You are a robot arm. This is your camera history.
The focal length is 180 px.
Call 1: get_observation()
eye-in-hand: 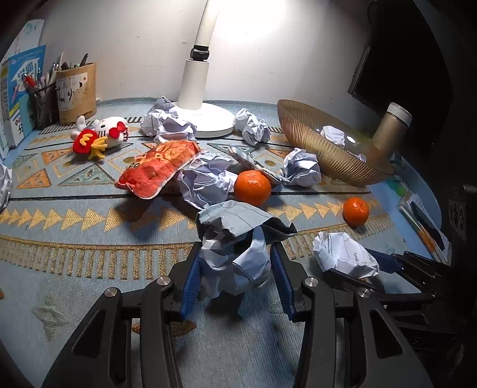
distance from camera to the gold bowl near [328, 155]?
approximately 22.7 cm

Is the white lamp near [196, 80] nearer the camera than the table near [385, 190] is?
yep

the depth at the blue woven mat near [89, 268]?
approximately 10.2 cm

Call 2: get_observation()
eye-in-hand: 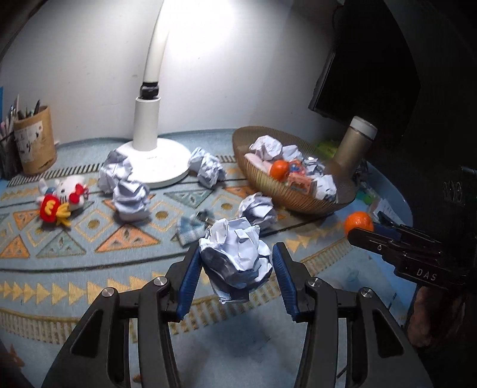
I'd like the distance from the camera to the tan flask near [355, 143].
approximately 34.2 cm

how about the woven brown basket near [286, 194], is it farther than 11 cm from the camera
yep

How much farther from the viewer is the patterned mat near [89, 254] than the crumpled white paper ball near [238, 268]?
approximately 6.3 cm

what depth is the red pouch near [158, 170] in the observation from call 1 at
approximately 13.3 cm

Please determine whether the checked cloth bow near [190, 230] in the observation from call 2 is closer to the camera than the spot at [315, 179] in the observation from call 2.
yep

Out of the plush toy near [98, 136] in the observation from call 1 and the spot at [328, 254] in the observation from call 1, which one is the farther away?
the plush toy near [98, 136] in the observation from call 1

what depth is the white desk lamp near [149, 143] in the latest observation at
approximately 30.5 cm

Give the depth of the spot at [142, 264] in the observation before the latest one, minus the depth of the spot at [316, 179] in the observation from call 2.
-16.8 cm

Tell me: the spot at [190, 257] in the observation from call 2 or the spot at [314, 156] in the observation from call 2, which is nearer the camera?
the spot at [190, 257] in the observation from call 2

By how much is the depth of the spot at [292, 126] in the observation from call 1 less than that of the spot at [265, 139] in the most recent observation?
10.7 cm

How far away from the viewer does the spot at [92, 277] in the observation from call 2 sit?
approximately 14.0 cm

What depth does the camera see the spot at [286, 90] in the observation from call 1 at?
approximately 40.7 cm

